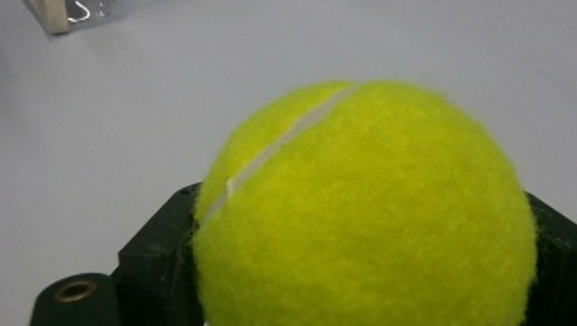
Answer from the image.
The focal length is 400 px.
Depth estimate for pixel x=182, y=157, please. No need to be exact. I'd say 8in.
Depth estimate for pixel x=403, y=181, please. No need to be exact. I'd say 2in.
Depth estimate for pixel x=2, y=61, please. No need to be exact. I'd say 9in.
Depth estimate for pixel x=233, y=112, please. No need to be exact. I'd say 9in.
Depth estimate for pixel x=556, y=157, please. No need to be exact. I'd say 8in.
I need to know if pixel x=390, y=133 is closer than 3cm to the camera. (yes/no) No
